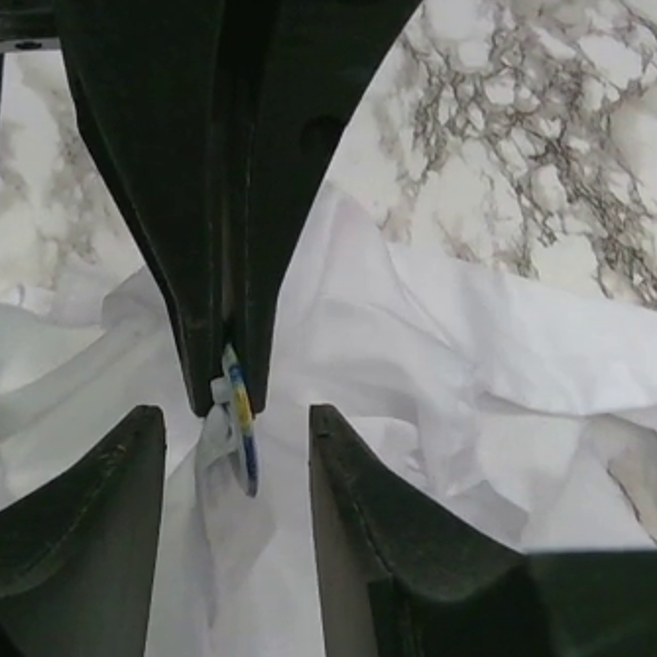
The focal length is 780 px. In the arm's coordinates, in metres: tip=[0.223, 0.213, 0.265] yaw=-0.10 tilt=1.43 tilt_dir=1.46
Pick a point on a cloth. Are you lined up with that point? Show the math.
Cloth: at (569, 421)
Spot straight below the gripper: (237, 469)
Offset right in the image: about 0.167 m
Offset up in the image: about 0.105 m
Image right, in the arm's axes = (cos(yaw), sin(yaw)) = (cos(-0.10), sin(-0.10)) = (0.995, -0.100)
Image up, in the arm's axes = (-sin(yaw), cos(yaw)) = (0.100, 0.995)
Move = offset right * image right + offset up * image up = 0.167 * (0.995, -0.100) + 0.105 * (0.100, 0.995) = (0.177, 0.088) m
Goal = tip + move = (0.223, 0.213) + (0.177, 0.088) = (0.400, 0.301) m
Length of the move = sqrt(0.177^2 + 0.088^2) = 0.198 m
Lined up (within 0.02 m)? 0.198 >= 0.02, so no
